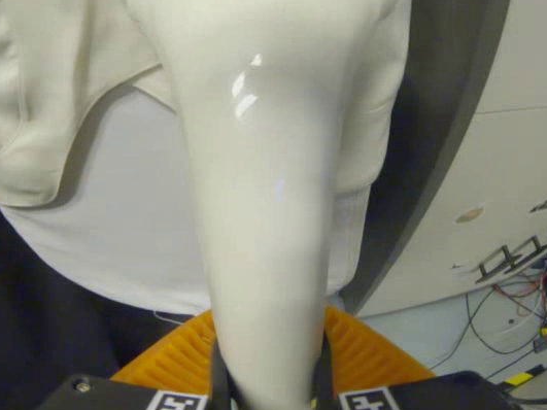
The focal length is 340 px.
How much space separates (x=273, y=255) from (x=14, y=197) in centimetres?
25.1

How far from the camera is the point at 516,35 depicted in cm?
12.2

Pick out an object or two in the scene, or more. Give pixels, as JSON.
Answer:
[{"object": "garment steamer", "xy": [271, 130]}]

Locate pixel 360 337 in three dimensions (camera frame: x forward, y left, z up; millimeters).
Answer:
(112, -31, -56)

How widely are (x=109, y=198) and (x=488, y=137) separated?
0.921 feet

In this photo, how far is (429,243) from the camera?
0.386 metres

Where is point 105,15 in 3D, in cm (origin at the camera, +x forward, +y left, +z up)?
(12.2, 8.2, 10.1)

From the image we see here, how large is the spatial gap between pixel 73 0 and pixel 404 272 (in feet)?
1.754

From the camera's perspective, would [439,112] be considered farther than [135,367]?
Yes

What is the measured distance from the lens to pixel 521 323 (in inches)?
37.05

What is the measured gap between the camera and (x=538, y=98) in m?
0.166

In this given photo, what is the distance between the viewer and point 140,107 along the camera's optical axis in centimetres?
16.9

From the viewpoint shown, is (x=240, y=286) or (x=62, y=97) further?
(x=62, y=97)

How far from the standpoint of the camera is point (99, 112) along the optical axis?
0.559 ft

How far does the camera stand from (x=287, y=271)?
0.312 feet

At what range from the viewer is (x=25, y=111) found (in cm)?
16.3

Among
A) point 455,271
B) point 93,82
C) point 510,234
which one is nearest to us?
point 93,82

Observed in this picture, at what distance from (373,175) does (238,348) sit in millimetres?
158
